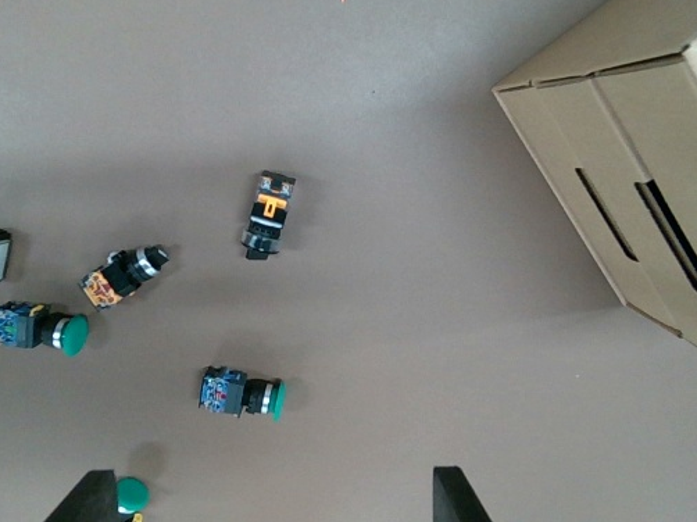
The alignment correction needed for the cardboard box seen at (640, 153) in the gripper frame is 0.20 m to the right and 0.11 m up.
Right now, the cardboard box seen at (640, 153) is 0.27 m from the gripper tips.
